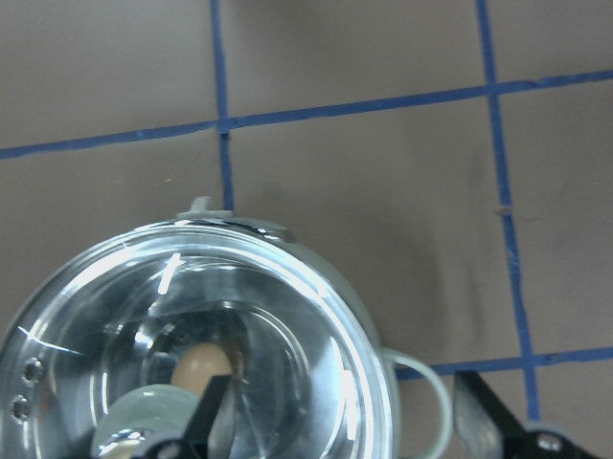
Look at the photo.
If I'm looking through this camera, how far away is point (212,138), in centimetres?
Around 40.5 centimeters.
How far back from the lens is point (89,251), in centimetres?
Around 27.4 centimeters.
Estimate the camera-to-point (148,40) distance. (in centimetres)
Around 41.8 centimeters.
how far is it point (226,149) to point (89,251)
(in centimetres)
Around 16.7 centimeters.
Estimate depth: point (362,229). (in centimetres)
Around 38.9 centimeters.
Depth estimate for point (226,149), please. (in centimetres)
Around 40.4 centimeters.
